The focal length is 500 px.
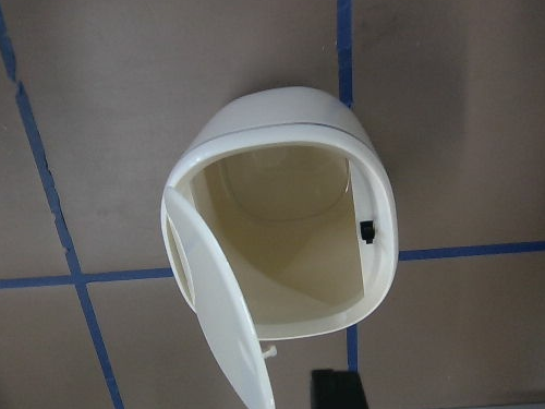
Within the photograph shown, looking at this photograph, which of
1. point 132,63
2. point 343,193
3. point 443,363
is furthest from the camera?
point 443,363

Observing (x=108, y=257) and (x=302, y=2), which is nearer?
(x=302, y=2)

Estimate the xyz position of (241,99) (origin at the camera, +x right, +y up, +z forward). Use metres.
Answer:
(-0.021, 0.072, 0.350)

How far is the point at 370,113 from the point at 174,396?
0.342 metres

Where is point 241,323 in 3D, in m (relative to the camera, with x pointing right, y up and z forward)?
(-0.013, -0.050, 0.212)

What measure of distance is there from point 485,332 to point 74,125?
401 mm

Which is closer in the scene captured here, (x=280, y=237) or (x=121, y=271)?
(x=280, y=237)

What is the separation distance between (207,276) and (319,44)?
199 mm

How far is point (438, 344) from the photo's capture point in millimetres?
471

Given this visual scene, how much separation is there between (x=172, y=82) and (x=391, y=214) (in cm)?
20.0

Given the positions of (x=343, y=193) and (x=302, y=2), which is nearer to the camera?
(x=302, y=2)

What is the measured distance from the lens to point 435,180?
401mm

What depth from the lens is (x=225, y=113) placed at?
0.321 metres

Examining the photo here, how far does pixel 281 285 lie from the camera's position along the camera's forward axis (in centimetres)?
35.6

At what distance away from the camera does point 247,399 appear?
23.9 centimetres

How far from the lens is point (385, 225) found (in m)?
0.271

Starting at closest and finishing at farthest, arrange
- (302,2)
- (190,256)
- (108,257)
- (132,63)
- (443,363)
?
(190,256), (302,2), (132,63), (108,257), (443,363)

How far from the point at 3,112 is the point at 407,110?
306mm

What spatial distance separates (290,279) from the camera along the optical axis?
361 mm

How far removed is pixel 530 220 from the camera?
0.411 meters

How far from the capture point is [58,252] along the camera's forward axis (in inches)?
17.57

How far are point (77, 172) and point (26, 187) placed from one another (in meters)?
0.046

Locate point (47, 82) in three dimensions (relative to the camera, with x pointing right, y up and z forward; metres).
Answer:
(-0.165, 0.090, 0.382)
